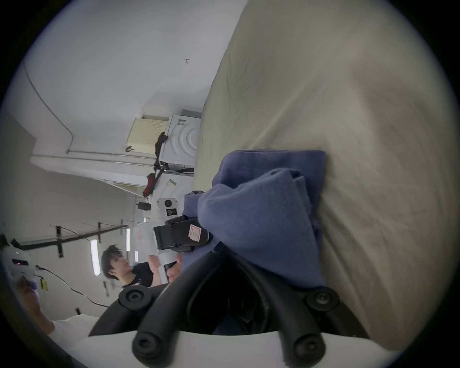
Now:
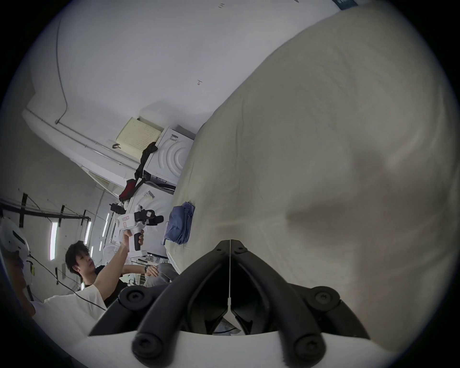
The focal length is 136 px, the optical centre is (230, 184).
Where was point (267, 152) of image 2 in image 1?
[254, 68]
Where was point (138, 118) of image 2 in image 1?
[142, 117]
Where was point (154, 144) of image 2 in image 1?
[163, 133]
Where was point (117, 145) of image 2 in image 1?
[130, 148]
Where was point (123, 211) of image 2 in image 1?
[149, 206]
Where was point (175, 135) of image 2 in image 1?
[182, 119]
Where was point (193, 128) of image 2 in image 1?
[198, 107]
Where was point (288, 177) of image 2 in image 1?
[280, 70]
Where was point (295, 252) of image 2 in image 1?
[329, 165]
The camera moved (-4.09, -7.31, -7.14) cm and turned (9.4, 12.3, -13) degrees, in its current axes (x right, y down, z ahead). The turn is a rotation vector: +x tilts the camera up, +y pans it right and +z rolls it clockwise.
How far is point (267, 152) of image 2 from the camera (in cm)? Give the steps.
Match in image 1: (254, 68)
Lens distortion: too large to triangulate
Estimated depth ≈ 26.0 cm
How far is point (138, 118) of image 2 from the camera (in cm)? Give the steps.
Match in image 1: (142, 117)
Lens distortion: too large to triangulate
Estimated depth ≈ 137.2 cm
